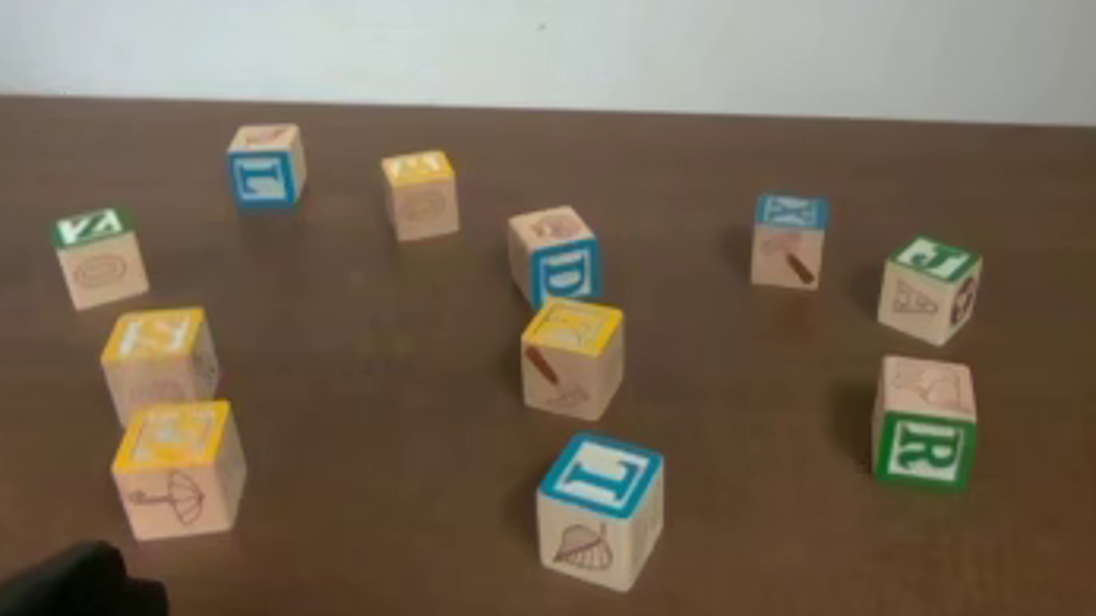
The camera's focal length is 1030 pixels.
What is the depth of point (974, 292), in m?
0.434
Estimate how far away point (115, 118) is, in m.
0.621
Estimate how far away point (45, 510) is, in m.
0.337
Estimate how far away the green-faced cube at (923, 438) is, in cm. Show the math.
Real size ≈ 4.2 cm
Opposite edges: (917, 483), (934, 361)
Apparent size = √((934 − 917)² + (483 − 361)²) = 123 px
Depth = focal length × real size / apparent size = 1030 × 4.2 / 123 = 35.2 cm
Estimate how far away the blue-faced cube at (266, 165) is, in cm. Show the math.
Real size ≈ 4.2 cm
Opposite edges: (266, 124), (266, 206)
Apparent size = 206 − 124 = 82 px
Depth = focal length × real size / apparent size = 1030 × 4.2 / 82 = 52.8 cm
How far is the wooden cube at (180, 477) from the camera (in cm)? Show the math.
Real size ≈ 4.2 cm
Opposite edges: (174, 404), (185, 536)
Apparent size = √((185 − 174)² + (536 − 404)²) = 132 px
Depth = focal length × real size / apparent size = 1030 × 4.2 / 132 = 32.8 cm
